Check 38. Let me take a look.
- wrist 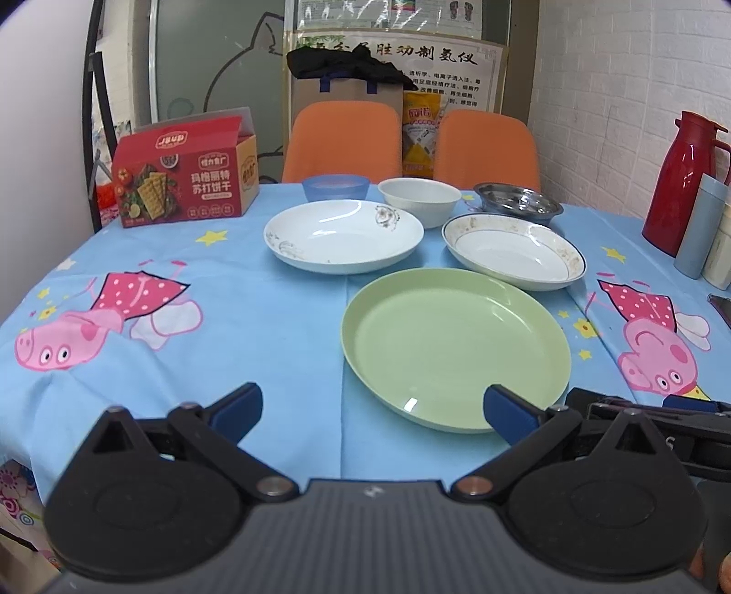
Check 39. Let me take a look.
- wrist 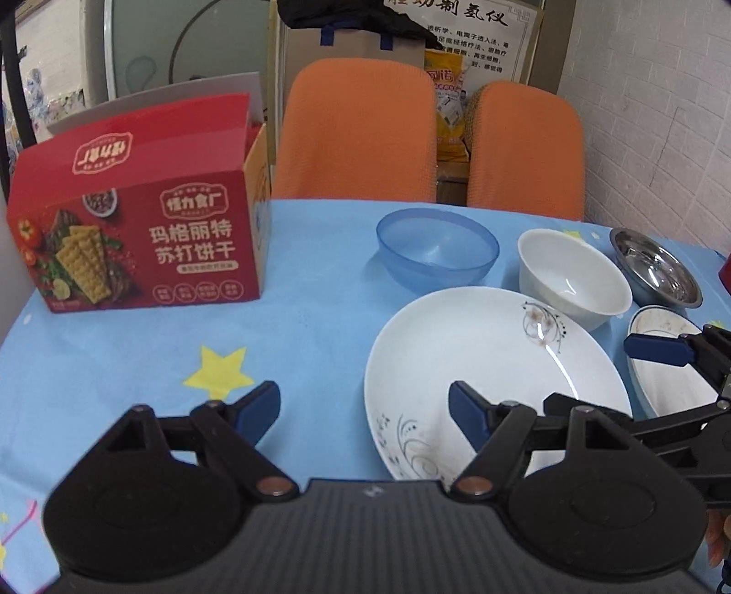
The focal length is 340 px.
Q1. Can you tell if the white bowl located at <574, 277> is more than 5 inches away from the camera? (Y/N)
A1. Y

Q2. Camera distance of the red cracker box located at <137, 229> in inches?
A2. Approx. 7 inches

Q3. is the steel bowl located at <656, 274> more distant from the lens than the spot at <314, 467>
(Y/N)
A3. Y

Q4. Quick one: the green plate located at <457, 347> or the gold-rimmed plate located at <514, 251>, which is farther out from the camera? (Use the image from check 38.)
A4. The gold-rimmed plate

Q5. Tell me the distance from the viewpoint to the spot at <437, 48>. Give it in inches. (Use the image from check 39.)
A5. Approx. 33 inches

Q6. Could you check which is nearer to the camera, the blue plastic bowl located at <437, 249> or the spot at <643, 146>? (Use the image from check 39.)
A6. The blue plastic bowl located at <437, 249>

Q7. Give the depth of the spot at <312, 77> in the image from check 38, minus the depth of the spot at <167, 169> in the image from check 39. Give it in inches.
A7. 35 inches

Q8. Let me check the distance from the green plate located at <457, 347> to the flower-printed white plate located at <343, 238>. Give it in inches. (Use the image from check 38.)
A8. Approx. 8 inches

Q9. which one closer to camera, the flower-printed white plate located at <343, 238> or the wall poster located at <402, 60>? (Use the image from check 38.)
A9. The flower-printed white plate

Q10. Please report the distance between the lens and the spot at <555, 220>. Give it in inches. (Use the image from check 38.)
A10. Approx. 21 inches

